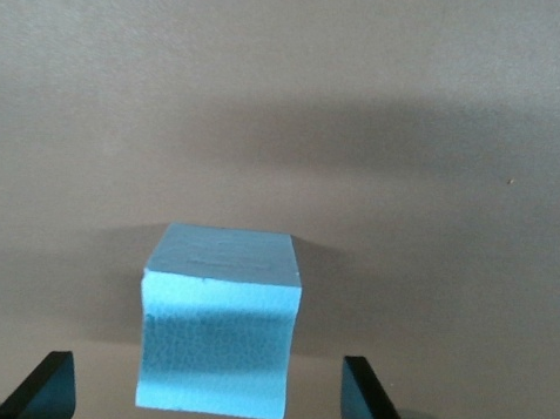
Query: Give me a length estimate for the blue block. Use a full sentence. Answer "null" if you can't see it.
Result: Physically, the blue block is about 80 mm in length.
